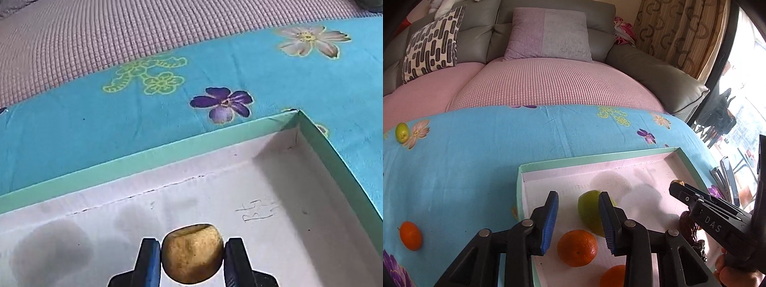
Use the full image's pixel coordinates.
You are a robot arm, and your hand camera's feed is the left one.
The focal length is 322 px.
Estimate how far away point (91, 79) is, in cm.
30.5
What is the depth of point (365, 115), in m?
0.21
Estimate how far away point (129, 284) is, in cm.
8.8
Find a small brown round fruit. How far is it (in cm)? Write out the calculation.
Pixel: (193, 253)
Endpoints: (192, 224), (192, 284)
Size in the image = 284 - 224 = 60 px
True size ~ 2.3 cm
Distance = focal length * true size / size in the image = 322 * 2.3 / 60 = 12.3 cm
